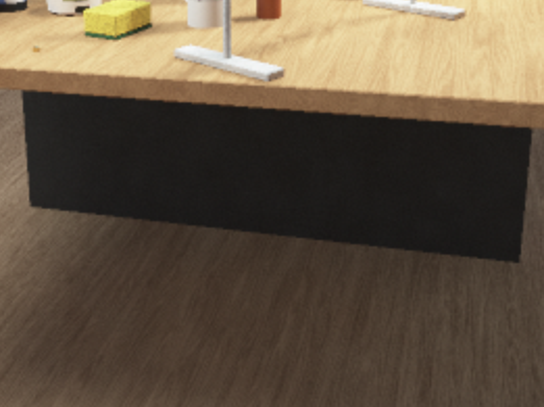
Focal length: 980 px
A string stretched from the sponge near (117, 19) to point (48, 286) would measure 0.95 m.
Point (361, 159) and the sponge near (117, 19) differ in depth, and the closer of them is the sponge near (117, 19).
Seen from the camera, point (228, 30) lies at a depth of 1.18 m.
